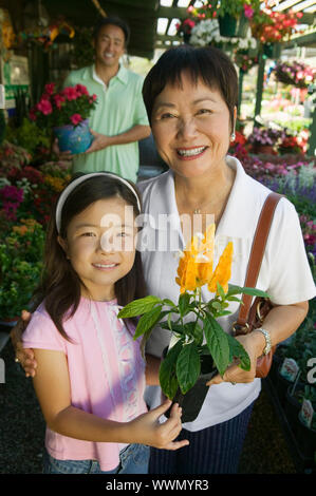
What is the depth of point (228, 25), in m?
4.625
